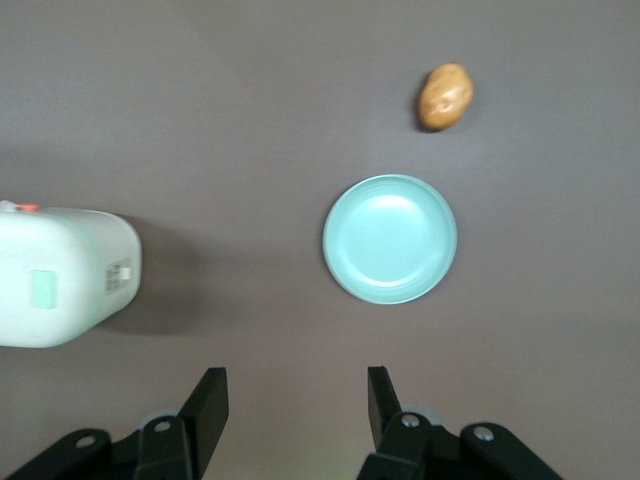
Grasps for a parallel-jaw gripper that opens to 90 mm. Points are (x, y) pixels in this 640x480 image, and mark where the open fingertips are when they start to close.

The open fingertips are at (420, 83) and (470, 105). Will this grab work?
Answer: Yes

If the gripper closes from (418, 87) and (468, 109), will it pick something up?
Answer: Yes

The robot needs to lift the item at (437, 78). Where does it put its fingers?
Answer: [[417, 86], [469, 111]]

